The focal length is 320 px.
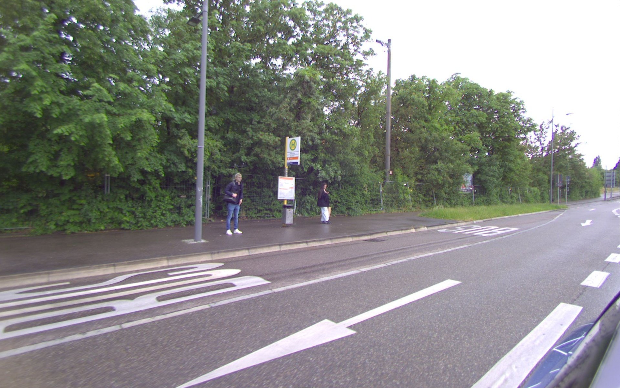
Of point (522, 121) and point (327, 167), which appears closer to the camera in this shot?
point (327, 167)

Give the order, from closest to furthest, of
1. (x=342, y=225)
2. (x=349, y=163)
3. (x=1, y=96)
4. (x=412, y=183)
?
(x=1, y=96) → (x=342, y=225) → (x=349, y=163) → (x=412, y=183)

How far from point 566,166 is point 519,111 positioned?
22.4 meters

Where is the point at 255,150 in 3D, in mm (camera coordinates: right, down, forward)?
(-2136, -1629, 13607)

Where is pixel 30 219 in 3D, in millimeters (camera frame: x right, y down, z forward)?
(-8380, 852, 9740)

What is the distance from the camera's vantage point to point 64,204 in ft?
32.7

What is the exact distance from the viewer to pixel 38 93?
766cm

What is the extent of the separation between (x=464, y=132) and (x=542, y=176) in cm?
2155

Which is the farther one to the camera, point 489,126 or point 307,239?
point 489,126

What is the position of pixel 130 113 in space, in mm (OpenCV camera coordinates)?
(-5078, -2123, 9279)

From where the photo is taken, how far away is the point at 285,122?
14658 millimetres

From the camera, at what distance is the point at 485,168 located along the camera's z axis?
3412 centimetres

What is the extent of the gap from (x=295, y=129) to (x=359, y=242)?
22.3 ft

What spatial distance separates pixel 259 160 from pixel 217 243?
6.89 m

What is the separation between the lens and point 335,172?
58.5 feet

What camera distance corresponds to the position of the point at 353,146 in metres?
18.5

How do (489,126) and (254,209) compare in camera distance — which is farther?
(489,126)

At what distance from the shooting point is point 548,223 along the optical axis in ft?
54.6

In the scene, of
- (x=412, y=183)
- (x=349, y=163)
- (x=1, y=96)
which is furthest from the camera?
(x=412, y=183)

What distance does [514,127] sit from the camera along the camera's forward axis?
3389cm

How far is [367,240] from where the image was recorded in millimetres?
11115

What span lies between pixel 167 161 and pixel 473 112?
2978 cm

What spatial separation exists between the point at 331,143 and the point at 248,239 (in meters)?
9.04
